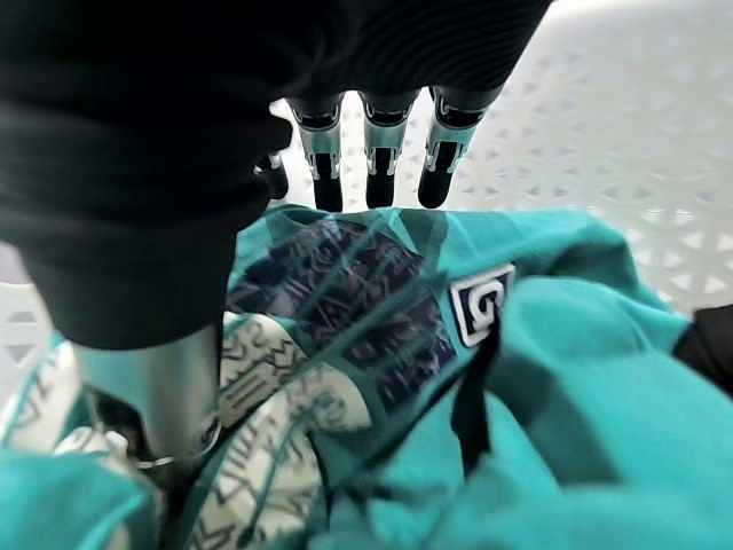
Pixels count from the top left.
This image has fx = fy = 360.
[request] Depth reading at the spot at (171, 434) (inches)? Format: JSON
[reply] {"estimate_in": 3}
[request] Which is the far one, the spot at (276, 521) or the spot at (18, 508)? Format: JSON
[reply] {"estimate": "spot at (276, 521)"}
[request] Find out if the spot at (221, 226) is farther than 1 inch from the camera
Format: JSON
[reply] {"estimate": true}
